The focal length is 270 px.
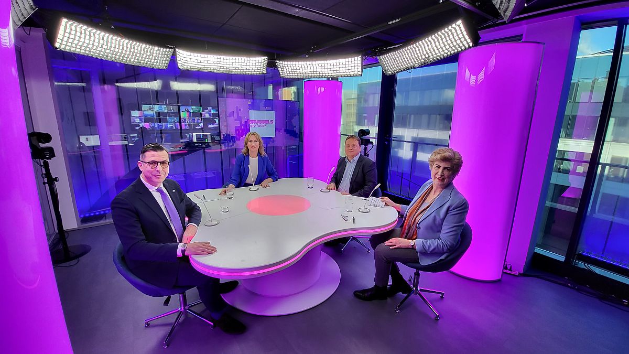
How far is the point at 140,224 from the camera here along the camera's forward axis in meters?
1.98

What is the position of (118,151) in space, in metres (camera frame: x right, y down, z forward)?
(-3.55, -0.47, 4.83)

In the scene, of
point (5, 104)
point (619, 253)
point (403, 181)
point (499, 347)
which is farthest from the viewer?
point (403, 181)

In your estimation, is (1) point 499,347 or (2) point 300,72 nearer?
(1) point 499,347

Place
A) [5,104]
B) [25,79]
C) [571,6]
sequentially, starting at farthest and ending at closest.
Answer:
[25,79] → [571,6] → [5,104]

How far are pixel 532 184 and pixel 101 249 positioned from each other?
576cm

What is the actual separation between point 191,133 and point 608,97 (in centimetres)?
635

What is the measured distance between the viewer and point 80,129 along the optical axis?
14.4ft

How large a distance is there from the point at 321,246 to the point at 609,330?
2.93m

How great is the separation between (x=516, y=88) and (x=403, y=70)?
1.33 m

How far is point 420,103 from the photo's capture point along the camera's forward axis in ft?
30.9

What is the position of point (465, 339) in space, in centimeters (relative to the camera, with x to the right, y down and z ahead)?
(133, 143, 236)

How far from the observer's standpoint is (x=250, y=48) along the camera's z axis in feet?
15.6

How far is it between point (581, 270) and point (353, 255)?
2.65 m

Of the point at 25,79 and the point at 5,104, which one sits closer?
the point at 5,104

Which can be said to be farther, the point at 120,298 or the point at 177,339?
the point at 120,298

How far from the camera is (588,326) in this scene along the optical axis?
2508mm

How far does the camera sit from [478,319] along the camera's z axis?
2588 millimetres

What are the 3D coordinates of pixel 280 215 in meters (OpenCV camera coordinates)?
(-0.34, 0.38, 2.62)

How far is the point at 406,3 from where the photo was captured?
110 inches

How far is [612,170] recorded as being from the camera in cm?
315

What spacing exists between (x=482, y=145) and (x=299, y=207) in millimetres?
2080

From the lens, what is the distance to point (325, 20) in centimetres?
324
